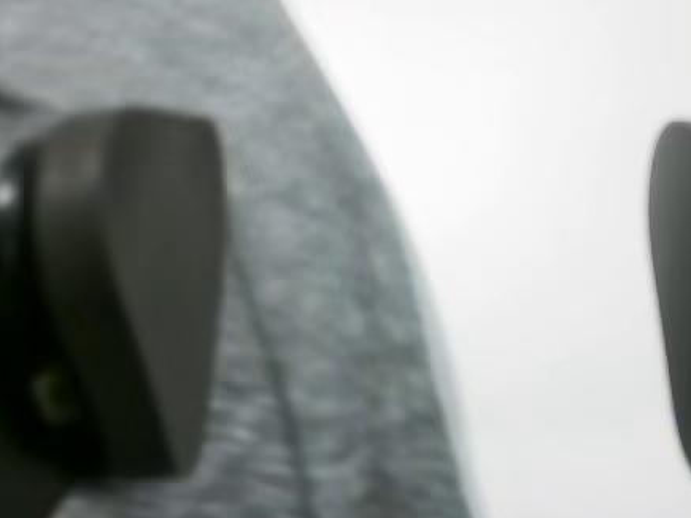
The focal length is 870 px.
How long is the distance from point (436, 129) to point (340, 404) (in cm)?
7.7

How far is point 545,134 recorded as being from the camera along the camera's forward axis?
20.9cm

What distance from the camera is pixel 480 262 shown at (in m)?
0.198

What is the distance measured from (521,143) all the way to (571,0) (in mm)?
46

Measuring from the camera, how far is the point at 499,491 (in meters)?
0.175

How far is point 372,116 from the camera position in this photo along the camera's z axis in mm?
220

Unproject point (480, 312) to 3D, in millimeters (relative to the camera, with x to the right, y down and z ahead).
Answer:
(31, 12, 192)

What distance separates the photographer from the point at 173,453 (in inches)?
3.56

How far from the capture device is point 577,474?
0.174 m

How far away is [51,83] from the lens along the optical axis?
0.784ft

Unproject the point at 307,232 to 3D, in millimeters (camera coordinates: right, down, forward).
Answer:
(-8, -6, 188)

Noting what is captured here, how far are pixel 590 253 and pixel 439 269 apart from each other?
35mm

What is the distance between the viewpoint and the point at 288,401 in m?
0.172

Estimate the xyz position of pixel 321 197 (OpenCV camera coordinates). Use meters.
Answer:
(-0.005, -0.014, 0.197)

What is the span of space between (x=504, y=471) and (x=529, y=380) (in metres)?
0.020

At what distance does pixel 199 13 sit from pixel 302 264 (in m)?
0.095

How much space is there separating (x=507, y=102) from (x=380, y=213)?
0.046 meters

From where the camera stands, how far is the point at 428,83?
0.221 metres
